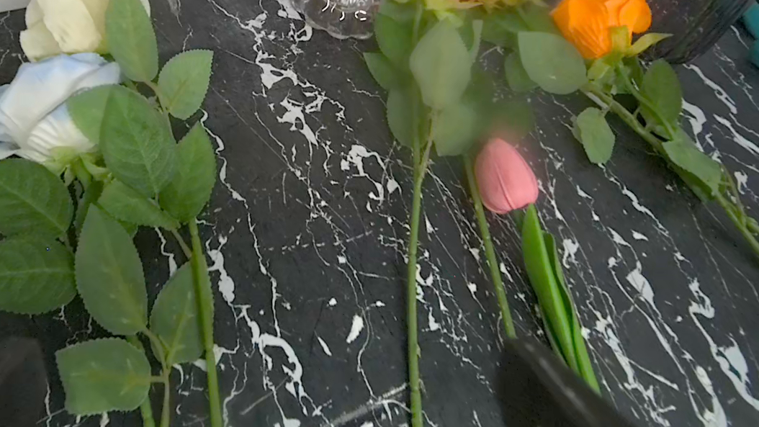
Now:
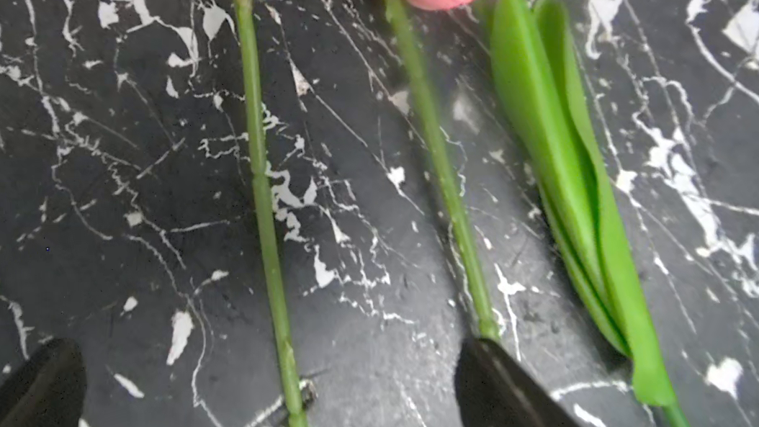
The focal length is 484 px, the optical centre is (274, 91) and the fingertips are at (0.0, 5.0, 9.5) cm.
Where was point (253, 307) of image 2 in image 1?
[394, 326]
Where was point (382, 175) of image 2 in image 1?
[465, 284]
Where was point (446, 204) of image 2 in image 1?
[498, 309]
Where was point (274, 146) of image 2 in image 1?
[416, 251]
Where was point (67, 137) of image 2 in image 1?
[316, 210]
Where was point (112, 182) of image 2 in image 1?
[334, 238]
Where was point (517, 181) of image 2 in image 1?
[531, 312]
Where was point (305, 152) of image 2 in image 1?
[428, 259]
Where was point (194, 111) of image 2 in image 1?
[377, 220]
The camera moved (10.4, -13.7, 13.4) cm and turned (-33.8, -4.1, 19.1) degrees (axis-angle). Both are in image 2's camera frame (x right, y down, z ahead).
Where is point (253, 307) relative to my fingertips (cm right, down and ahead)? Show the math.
Same point in image 1: (394, 326)
Lens distortion: small
With the camera's turn undone = (394, 326) rotated by (33.8, 4.1, -19.1) degrees = (442, -24)
Shift in y = -24 - 307 = -331 px
Pixels from centre = -24 - 91 = -115 px
Depth = (focal length * move down - pixels from centre * move ahead) / shift = (484 * (-13.7) - (-115) * 13.4) / (-331) = (-6630.8 - (-1541)) / (-331) = -5089.8 / (-331) = 15.4 cm
Right of the camera: about -0.7 cm
Down from the camera: about 6.4 cm
Offset = (right, down, depth) - fingertips = (-0.7, 6.4, 15.4) - (0.0, 5.0, 9.5) = (-0.7, 1.4, 5.9) cm
Between the fingers? no
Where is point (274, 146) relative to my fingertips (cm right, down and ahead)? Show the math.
Same point in image 1: (416, 251)
Lens distortion: small
With the camera's turn undone = (416, 251) rotated by (33.8, 4.1, -19.1) degrees = (454, -103)
Shift in y = -103 - 146 = -249 px
Pixels from centre = -103 - 91 = -194 px
Depth = (focal length * move down - pixels from centre * move ahead) / shift = (484 * (-13.7) - (-194) * 13.4) / (-249) = (-6630.8 - (-2599.6)) / (-249) = -4031.2 / (-249) = 16.2 cm
Right of the camera = (x - centre x) * depth / focal length = (274 - 274) * 16.2 / 484 = 0.0 cm
Down from the camera = (y - centre y) * depth / focal length = (146 - 91) * 16.2 / 484 = 1.8 cm
Offset = (right, down, depth) - fingertips = (0.0, 1.8, 16.2) - (0.0, 5.0, 9.5) = (0.0, -3.2, 6.7) cm
Between the fingers? no
